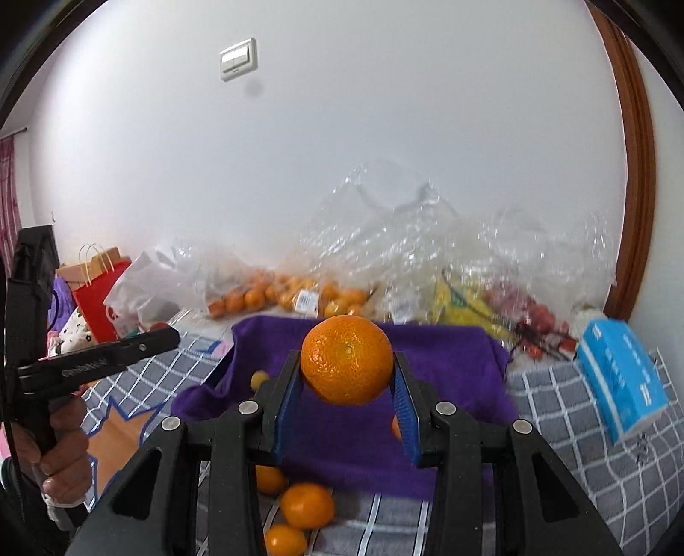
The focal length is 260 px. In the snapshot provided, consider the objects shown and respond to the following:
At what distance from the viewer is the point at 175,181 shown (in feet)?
1.645

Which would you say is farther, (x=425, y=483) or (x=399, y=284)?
(x=399, y=284)

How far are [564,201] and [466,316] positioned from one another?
29.6 cm

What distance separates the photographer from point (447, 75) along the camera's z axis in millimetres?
294

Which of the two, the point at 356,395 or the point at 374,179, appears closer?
the point at 356,395

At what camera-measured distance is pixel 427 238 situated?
374 mm

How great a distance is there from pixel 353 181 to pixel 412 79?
216mm

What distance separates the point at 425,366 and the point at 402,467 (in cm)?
13.7

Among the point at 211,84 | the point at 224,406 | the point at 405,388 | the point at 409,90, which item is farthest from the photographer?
the point at 211,84

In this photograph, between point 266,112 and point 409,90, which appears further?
point 266,112

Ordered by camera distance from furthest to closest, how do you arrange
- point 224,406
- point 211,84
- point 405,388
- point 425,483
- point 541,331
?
point 211,84 → point 541,331 → point 224,406 → point 425,483 → point 405,388

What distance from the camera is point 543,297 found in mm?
315

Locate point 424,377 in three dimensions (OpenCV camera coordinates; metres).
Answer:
(0.092, 0.103, 0.291)

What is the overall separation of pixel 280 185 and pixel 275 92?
0.620 feet

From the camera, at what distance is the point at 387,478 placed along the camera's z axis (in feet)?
0.542

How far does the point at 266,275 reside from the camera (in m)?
0.521

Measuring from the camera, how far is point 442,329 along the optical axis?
32.2cm

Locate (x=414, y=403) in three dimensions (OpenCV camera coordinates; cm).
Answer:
(2.3, 3.8, 8.0)

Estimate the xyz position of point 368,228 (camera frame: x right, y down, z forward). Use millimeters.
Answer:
(34, -100, 410)

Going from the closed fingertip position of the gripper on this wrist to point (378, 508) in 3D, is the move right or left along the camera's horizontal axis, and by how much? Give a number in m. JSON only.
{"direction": "right", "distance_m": 0.026}

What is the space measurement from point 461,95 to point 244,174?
42.4 centimetres

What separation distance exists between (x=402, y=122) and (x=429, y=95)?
2.69 inches

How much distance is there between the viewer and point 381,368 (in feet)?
0.338

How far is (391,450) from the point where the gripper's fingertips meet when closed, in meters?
0.148

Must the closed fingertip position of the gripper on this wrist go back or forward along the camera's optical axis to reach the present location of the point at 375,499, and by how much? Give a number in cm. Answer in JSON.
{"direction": "forward", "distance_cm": 4.4}

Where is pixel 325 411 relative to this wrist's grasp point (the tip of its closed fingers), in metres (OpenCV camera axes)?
(-0.024, 0.095, 0.136)

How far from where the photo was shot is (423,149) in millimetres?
369
